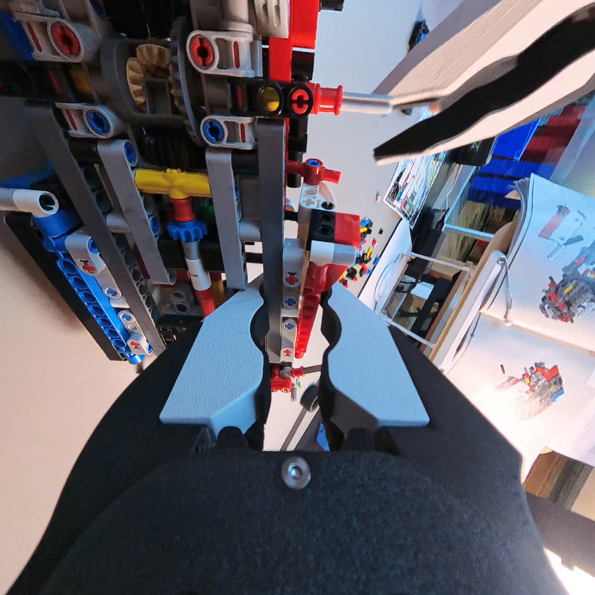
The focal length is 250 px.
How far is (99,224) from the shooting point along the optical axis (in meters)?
0.094

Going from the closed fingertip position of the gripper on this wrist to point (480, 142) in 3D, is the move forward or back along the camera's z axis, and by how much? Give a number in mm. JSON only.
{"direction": "forward", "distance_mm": 363}

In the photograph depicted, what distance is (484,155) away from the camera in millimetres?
521

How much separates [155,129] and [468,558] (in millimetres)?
130

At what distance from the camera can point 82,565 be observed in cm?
3.9

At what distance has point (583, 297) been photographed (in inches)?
13.43

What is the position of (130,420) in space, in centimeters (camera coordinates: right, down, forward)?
(-4.2, 3.1, 6.2)

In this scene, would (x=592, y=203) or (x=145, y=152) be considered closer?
(x=145, y=152)

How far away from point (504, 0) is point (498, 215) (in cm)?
633.8

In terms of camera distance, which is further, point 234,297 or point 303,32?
point 234,297

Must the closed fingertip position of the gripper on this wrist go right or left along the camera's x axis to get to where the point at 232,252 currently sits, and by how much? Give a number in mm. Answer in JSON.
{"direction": "left", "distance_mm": 26}

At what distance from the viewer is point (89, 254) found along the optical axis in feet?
0.321

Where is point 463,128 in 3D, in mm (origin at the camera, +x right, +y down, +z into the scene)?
(78, -79, 117)

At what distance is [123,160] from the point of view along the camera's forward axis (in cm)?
8.0

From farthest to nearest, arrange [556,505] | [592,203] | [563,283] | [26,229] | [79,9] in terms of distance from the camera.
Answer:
[556,505] > [592,203] > [563,283] > [26,229] > [79,9]

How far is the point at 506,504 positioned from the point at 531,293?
424mm

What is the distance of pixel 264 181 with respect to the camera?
0.082 m

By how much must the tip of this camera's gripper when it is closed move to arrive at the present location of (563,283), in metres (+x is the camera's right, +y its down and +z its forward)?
(0.368, -0.006, 0.193)

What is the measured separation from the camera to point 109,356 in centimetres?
13.8

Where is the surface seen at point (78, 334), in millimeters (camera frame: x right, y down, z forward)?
(-124, 21, 142)

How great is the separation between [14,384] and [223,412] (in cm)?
14.4

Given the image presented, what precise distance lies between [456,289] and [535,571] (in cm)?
174.5

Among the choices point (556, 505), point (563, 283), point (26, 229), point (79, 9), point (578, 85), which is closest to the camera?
point (79, 9)

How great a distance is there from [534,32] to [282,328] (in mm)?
142

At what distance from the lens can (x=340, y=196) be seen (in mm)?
281

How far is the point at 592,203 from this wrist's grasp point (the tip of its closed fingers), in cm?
50.9

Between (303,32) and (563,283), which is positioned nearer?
(303,32)
